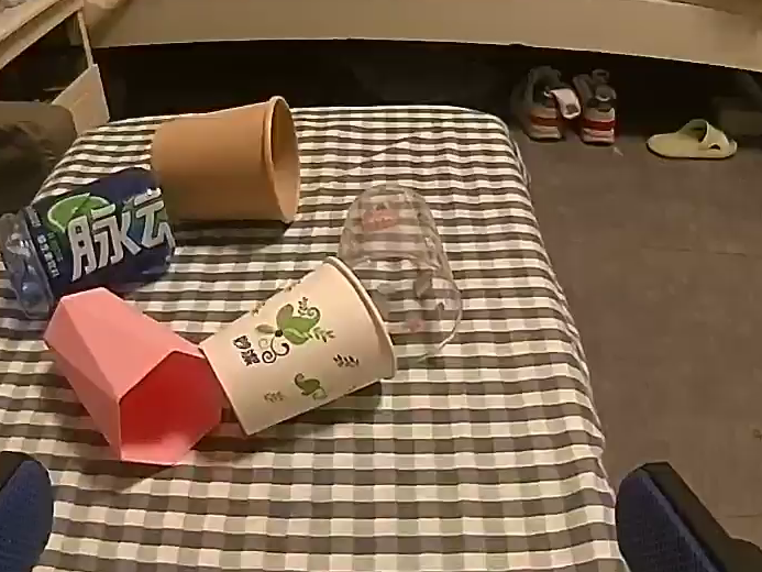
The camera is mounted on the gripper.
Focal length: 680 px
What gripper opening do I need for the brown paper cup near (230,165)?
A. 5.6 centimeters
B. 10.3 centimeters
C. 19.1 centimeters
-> B.
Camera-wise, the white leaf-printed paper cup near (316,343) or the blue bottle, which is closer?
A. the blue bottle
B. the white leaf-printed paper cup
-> B.
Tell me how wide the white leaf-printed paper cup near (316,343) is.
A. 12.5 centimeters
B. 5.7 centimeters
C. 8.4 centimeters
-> B.
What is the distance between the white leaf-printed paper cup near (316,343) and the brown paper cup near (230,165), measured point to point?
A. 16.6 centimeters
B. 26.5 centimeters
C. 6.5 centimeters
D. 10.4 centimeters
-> A.
